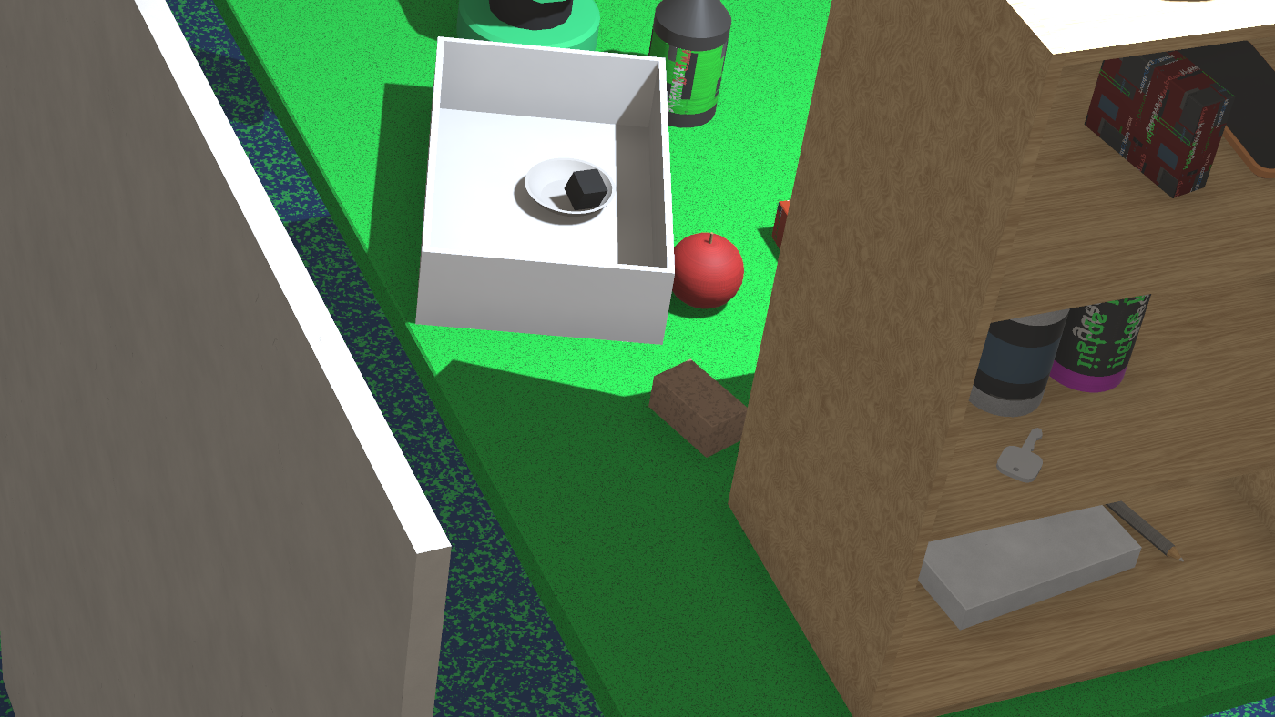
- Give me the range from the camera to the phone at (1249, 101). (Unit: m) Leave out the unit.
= 1.73
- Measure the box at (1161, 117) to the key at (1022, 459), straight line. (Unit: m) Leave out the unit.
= 0.25
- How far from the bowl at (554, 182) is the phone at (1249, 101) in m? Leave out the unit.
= 0.68
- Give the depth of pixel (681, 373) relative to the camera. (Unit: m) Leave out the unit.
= 2.00
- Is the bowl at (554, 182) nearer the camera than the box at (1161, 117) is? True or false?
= false
